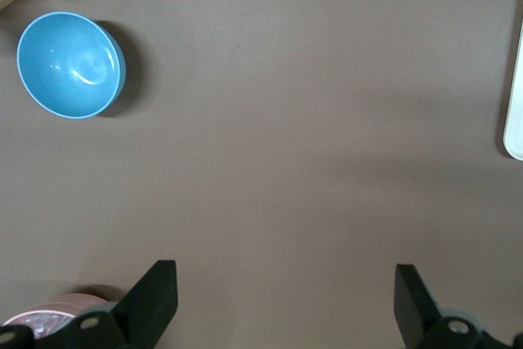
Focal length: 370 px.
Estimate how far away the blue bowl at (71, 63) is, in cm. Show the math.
Physical size ≈ 13.0 cm
Edge pixels: (34, 99), (104, 30)
Apparent size = sqrt((104 - 34)^2 + (99 - 30)^2) = 98 px
Distance = focal length * physical size / apparent size = 370 * 13.0 / 98 = 49.1 cm
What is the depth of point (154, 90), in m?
0.53
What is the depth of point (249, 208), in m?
0.57
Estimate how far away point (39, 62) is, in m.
0.49
